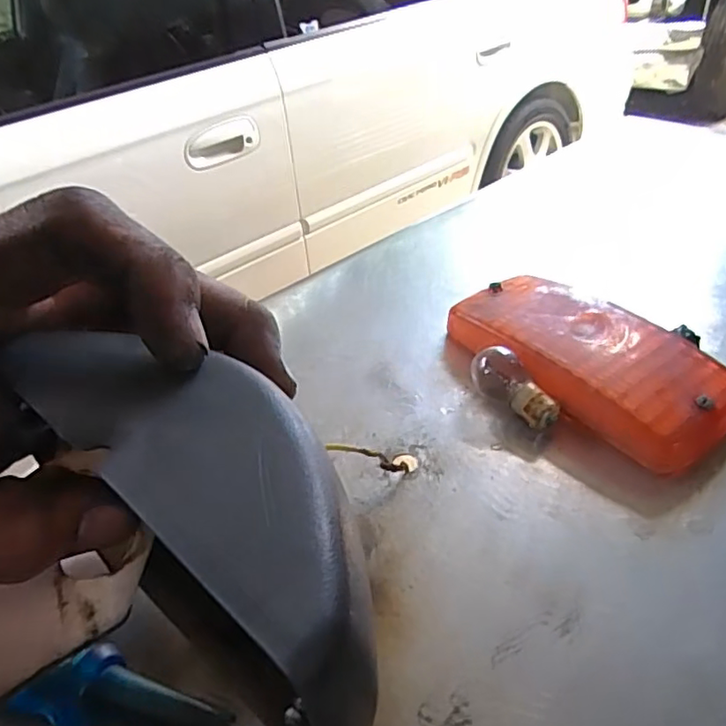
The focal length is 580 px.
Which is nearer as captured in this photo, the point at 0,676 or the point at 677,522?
the point at 0,676

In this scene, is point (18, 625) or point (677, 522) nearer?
point (18, 625)

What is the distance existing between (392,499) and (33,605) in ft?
0.388

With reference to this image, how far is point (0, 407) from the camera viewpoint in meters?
0.172

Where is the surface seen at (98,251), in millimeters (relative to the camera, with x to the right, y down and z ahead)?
(-61, -26, 139)

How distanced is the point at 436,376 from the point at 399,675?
14.2 cm

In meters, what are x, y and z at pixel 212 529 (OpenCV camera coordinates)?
(-0.028, 0.031, 0.110)

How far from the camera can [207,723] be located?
0.506 ft

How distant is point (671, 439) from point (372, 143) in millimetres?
2013

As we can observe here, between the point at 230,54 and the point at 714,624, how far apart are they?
55.62 inches

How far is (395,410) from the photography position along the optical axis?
0.266m

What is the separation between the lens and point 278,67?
1429 millimetres

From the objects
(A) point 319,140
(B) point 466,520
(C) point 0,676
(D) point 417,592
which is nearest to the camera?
(C) point 0,676

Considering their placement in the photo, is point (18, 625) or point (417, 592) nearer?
point (18, 625)

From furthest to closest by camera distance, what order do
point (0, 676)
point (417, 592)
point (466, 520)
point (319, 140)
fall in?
point (319, 140)
point (466, 520)
point (417, 592)
point (0, 676)

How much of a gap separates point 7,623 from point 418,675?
0.113 metres

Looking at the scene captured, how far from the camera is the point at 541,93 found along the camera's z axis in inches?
78.36

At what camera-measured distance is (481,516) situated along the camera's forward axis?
216mm

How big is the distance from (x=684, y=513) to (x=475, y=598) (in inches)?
3.49

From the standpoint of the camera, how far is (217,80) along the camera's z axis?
1310 millimetres

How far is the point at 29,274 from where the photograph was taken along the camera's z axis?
14.3cm

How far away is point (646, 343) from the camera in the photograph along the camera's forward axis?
10.04 inches

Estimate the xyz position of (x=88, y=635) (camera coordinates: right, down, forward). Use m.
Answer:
(-0.070, 0.070, 0.154)
